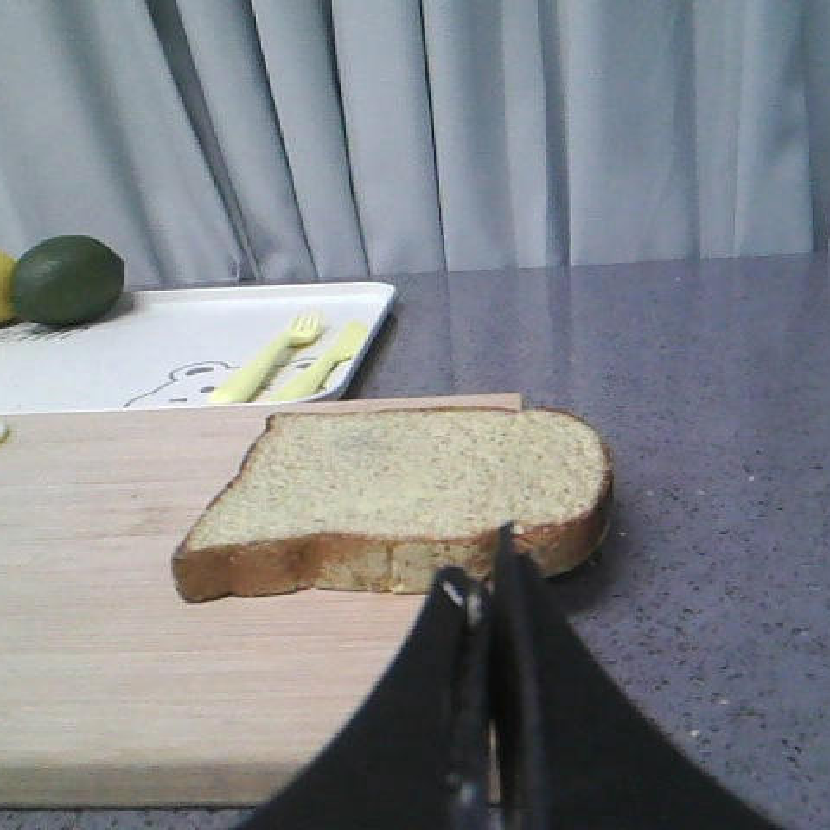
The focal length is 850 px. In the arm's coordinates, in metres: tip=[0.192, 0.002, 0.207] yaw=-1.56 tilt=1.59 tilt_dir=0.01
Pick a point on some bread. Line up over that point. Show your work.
Bread: pixel (344, 500)
Spot straight below the gripper: below the image
Offset right in the image ≈ -0.054 m
Offset up in the image ≈ 0.166 m
Image right, in the arm's axes = (cos(yaw), sin(yaw)) = (cos(-1.56), sin(-1.56)) = (0.011, -1.000)
Image up, in the arm's axes = (-sin(yaw), cos(yaw)) = (1.000, 0.011)
Move = offset right · image right + offset up · image up = -0.054 · (0.011, -1.000) + 0.166 · (1.000, 0.011) = (0.165, 0.056) m
Goal = tip + move = (0.192, 0.002) + (0.165, 0.056) = (0.357, 0.058) m
Length of the move = √(0.165² + 0.056²) = 0.174 m
Lined up to begin with (within 0.02 m)? 0.174 ≥ 0.02, so no
